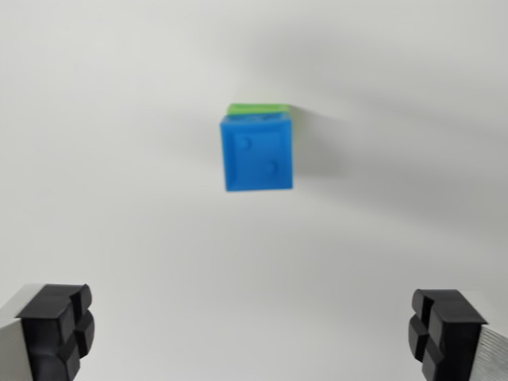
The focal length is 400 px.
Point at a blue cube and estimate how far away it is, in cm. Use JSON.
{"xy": [256, 139], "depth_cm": 30.5}
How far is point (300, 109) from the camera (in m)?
0.405
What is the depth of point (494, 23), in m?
0.382
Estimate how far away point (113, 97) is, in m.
0.403
